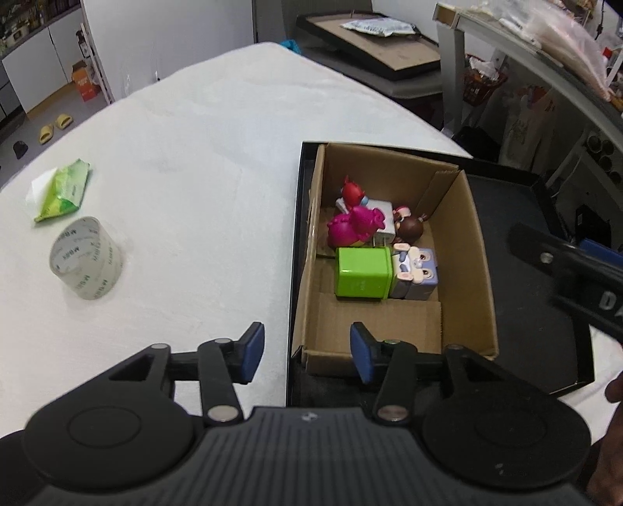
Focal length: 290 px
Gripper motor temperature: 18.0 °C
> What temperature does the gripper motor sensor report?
18.0 °C
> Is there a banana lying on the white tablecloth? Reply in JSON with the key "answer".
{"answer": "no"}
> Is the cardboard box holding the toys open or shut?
Open
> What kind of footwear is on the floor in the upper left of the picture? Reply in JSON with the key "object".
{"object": "slippers"}
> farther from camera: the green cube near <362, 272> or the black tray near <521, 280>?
black tray
